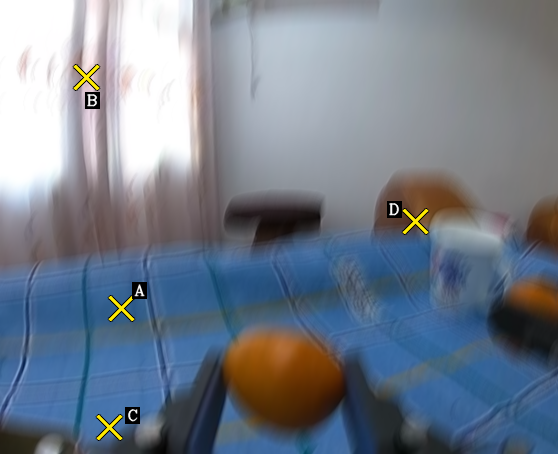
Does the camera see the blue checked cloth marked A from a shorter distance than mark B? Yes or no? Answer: yes
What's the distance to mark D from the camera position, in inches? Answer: 51.5
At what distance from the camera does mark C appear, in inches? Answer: 8.0
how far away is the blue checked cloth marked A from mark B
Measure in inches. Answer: 50.2
